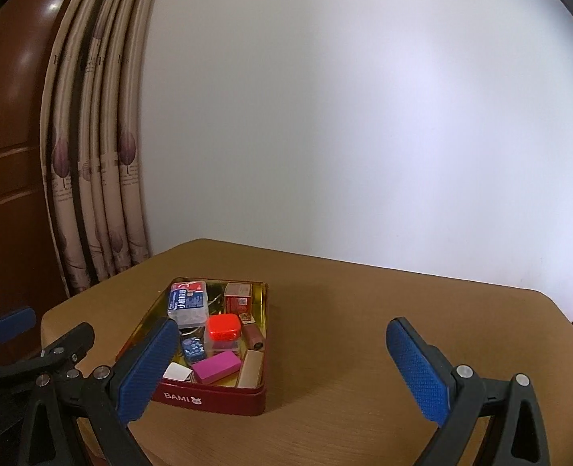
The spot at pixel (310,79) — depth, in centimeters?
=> 53.5 cm
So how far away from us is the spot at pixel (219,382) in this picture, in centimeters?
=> 23.9 cm
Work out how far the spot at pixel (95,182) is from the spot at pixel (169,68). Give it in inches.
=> 19.4 in
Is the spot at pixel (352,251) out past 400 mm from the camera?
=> yes
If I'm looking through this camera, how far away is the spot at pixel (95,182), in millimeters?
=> 677 mm
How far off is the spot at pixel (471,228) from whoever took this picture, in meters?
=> 0.478 m
